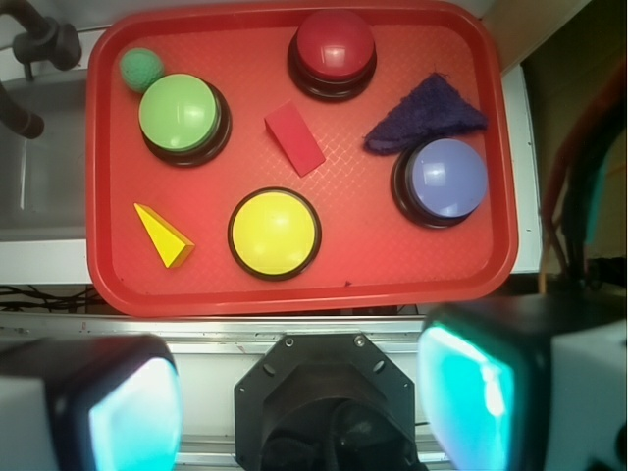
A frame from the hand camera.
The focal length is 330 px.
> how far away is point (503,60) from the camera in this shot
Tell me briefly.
The distance from the camera to point (503,60) is 30.4 cm.
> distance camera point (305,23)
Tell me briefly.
The depth at point (305,23) is 28.8 cm.
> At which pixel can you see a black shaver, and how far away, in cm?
I can't tell, because I don't see any black shaver.
